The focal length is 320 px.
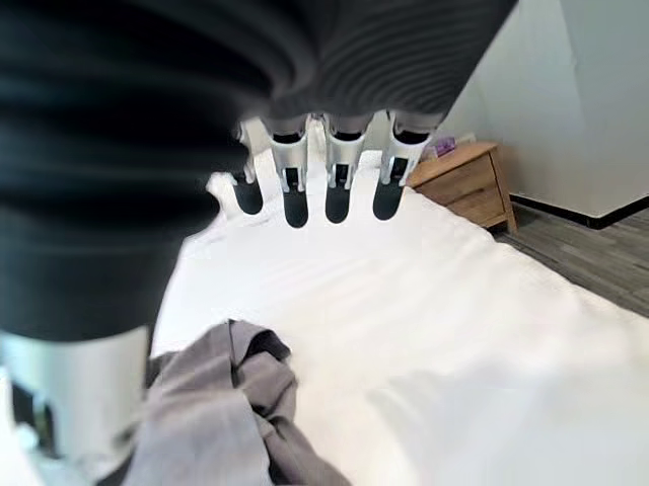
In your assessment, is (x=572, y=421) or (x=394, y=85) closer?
(x=394, y=85)

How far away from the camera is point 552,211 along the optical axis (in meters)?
1.382

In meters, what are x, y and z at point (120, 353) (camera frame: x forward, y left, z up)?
(0.075, 0.044, -0.022)

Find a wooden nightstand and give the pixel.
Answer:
(462, 175)

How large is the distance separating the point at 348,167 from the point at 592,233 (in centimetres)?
135.8

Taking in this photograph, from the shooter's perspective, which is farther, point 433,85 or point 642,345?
point 642,345

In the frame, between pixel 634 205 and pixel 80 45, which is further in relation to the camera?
pixel 634 205

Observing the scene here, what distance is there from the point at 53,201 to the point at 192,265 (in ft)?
3.128

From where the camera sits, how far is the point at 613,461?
0.144 metres

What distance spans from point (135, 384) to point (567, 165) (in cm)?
161.9

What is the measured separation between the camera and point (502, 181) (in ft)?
4.162

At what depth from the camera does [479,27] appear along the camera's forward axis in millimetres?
68

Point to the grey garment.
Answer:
(212, 411)

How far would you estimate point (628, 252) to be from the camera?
3.217ft

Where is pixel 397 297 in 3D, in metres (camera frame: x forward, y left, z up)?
(0.338, -0.092, -0.041)

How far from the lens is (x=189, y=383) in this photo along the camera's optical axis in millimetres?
268

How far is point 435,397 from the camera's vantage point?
21.7cm

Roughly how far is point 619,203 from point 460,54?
4.992 feet

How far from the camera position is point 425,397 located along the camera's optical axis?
22.1 cm
